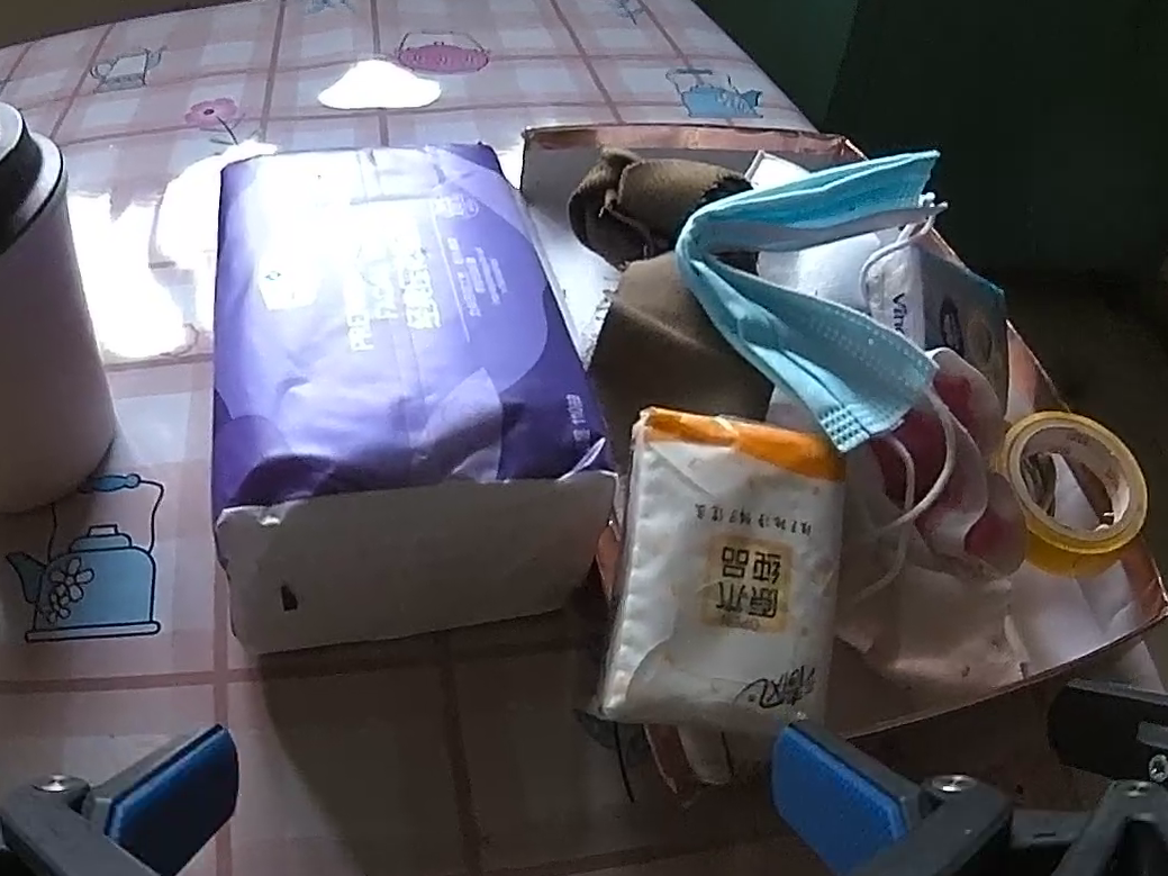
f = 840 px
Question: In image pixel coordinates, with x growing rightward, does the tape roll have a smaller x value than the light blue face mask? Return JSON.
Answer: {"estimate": "no"}

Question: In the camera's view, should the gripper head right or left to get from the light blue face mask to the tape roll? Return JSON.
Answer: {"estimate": "right"}

